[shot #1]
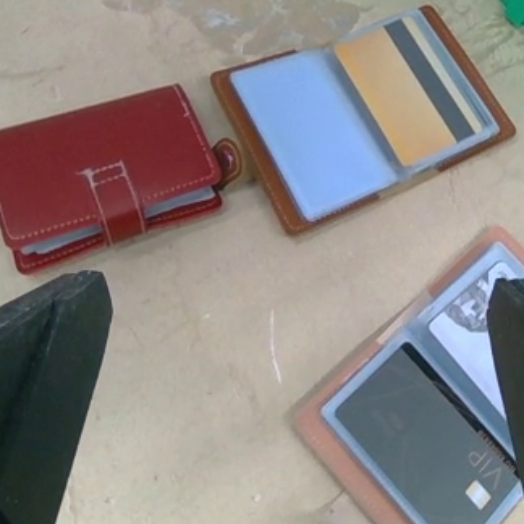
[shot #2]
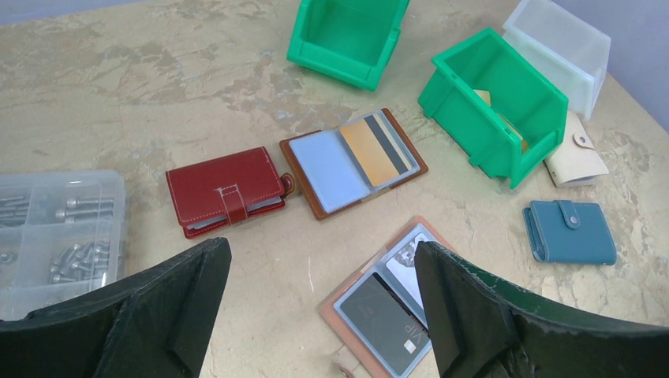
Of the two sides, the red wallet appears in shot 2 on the left.
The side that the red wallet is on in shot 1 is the left.
